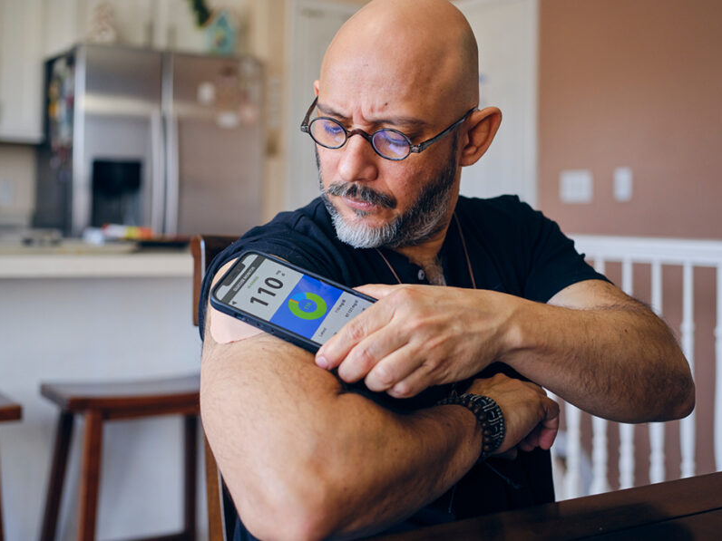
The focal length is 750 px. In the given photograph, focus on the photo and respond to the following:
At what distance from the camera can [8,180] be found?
419 cm

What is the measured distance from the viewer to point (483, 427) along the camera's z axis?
0.83 m

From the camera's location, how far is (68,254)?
1.96 metres

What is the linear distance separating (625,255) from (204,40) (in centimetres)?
280

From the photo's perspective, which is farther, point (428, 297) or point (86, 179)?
point (86, 179)

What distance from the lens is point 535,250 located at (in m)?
1.18

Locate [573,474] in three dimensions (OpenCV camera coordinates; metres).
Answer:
(0.66, 0.63, 2.33)

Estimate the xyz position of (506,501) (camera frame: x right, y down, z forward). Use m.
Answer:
(0.18, 0.29, 0.93)

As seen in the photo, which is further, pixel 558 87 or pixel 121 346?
pixel 558 87

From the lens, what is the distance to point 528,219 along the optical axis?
1.21 metres

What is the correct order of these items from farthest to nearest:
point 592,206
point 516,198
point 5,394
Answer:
point 592,206, point 5,394, point 516,198

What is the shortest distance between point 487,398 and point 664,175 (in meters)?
2.46

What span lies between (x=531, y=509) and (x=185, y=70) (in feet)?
11.3

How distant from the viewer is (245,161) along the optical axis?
3.95m

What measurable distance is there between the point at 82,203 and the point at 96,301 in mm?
1644

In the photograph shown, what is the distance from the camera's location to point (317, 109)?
980mm

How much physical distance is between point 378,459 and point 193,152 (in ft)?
10.9

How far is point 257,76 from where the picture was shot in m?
3.98

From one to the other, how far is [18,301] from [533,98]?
2.59 meters

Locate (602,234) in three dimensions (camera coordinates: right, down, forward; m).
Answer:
(1.06, -0.16, 3.30)

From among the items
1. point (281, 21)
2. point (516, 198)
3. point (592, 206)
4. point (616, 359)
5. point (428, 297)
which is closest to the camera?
point (428, 297)

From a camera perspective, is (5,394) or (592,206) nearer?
(5,394)

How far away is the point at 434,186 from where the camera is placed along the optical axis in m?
1.01
